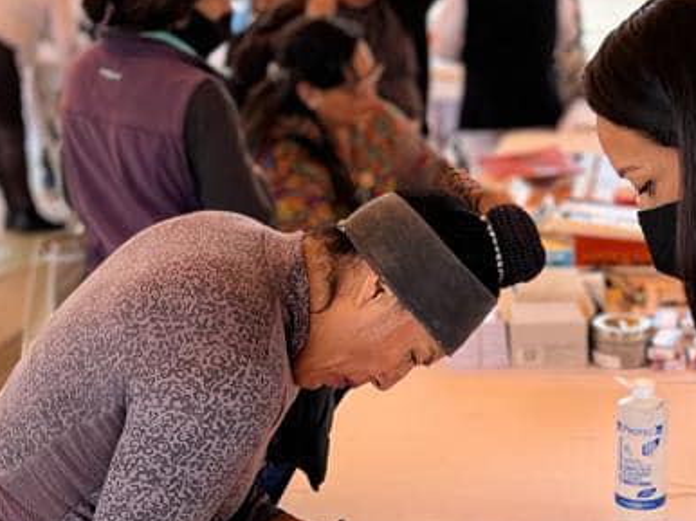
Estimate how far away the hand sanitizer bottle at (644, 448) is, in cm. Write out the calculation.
Edge pixels: (641, 380), (639, 517)
Actual span ≈ 18.7 cm
Span in the image = √((641 − 639)² + (517 − 380)²) = 137 px
Focal length ≈ 1310 px
Depth = focal length × actual span ÷ span in the image = 1310 × 18.7 ÷ 137 = 178.8 cm
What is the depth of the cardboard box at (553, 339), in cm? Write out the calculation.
Edge pixels: (508, 335), (588, 335)
Actual span ≈ 14.8 cm
Span in the image = 588 − 508 = 80 px
Depth = focal length × actual span ÷ span in the image = 1310 × 14.8 ÷ 80 = 242.3 cm
